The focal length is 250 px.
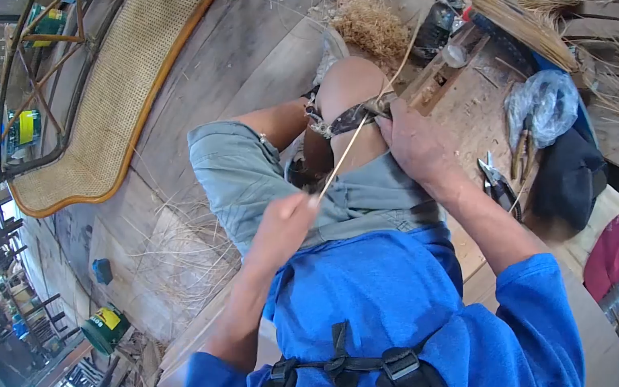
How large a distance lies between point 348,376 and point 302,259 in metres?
0.17

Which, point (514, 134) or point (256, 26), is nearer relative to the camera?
point (514, 134)

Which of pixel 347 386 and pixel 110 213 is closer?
pixel 347 386

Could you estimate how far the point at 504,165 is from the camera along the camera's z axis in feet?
1.36

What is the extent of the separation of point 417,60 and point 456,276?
613 mm

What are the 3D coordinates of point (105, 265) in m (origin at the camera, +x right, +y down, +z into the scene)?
(-1.119, 0.393, 0.969)

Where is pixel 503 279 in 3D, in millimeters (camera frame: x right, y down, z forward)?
(242, 105, 223)

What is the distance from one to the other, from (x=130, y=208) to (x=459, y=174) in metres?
1.17

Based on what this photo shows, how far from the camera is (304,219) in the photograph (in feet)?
0.98

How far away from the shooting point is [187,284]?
963mm

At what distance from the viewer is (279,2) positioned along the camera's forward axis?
0.62 metres

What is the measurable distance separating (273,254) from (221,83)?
2.141ft

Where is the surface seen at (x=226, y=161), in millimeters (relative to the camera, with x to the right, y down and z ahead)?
(-140, -55, 400)

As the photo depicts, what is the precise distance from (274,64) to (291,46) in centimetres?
8.0

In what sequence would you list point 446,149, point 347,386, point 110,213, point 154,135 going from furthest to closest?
point 110,213 > point 154,135 > point 446,149 > point 347,386

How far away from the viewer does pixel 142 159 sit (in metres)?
0.82

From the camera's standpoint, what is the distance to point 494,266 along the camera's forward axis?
245 millimetres

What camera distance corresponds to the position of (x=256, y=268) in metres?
0.29

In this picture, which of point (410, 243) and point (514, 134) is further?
point (514, 134)

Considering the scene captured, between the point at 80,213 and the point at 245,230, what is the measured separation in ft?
4.68

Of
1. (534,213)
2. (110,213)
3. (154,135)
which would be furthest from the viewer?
(110,213)

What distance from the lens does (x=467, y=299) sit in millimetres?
473

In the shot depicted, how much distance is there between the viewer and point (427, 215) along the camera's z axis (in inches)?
13.08
